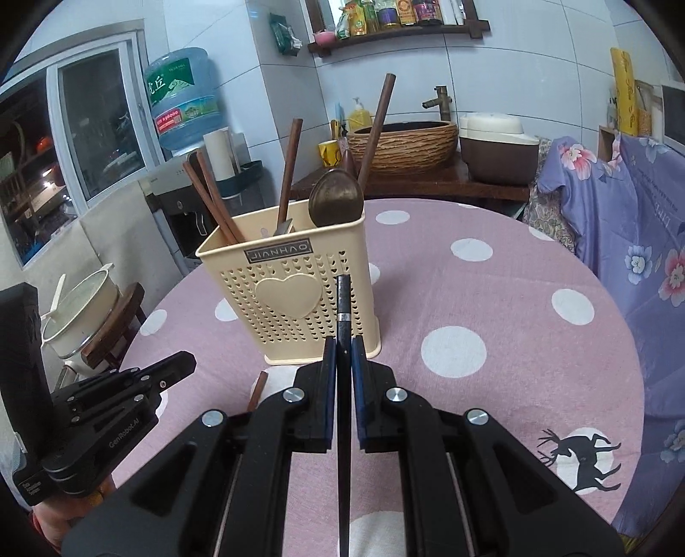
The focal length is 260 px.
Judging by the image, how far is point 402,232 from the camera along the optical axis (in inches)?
18.28

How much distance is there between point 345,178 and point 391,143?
0.614m

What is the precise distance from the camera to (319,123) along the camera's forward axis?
3.343 feet

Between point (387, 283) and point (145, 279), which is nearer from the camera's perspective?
point (387, 283)

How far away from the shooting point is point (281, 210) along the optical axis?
21.1 cm

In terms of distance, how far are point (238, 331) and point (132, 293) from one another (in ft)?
1.258

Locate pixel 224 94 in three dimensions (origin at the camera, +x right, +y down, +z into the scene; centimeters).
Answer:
(-45.7, -70.0, 75.3)

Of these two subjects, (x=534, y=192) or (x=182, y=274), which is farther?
(x=182, y=274)

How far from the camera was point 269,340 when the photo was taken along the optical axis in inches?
10.25

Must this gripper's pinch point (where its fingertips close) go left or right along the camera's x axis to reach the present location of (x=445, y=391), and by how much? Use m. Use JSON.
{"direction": "right", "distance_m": 0.093}

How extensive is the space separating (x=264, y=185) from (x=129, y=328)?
731 millimetres

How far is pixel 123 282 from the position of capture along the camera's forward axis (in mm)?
749

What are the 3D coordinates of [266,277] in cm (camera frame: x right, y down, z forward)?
(-6.1, 0.0, 20.5)

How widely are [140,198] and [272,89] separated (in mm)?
661

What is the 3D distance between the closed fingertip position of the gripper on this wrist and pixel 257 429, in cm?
7.5

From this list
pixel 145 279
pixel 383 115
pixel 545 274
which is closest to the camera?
pixel 383 115

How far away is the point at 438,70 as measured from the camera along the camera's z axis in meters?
0.766

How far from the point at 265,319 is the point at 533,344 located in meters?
0.282

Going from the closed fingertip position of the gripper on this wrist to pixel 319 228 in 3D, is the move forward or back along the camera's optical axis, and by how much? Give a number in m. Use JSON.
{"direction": "forward", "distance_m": 0.047}

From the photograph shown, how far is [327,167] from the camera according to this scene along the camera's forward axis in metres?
1.026

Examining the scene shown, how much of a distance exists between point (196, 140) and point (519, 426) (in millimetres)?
1071

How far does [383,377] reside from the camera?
8.8 cm

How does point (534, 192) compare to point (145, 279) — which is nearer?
point (534, 192)

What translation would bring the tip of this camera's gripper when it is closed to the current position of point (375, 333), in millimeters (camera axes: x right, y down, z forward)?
(31, 20, 129)

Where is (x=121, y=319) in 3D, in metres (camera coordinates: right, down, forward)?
(-0.479, 0.092, 0.413)

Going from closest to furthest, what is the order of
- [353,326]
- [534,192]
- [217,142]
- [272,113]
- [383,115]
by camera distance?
[383,115]
[353,326]
[534,192]
[217,142]
[272,113]

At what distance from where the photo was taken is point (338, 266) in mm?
197
